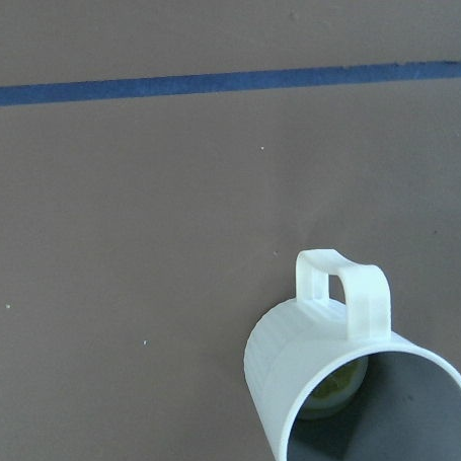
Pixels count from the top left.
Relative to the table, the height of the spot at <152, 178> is 0 mm.
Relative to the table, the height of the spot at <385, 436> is 48 mm.
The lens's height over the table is 263 mm.
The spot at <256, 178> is 0 mm above the table.
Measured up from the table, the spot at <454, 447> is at 81 mm.
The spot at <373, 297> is 82 mm above the table.
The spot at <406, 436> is 58 mm above the table.
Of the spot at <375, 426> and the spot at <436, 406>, the spot at <375, 426> is lower.
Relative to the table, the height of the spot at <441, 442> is 75 mm.
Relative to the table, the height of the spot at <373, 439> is 43 mm.
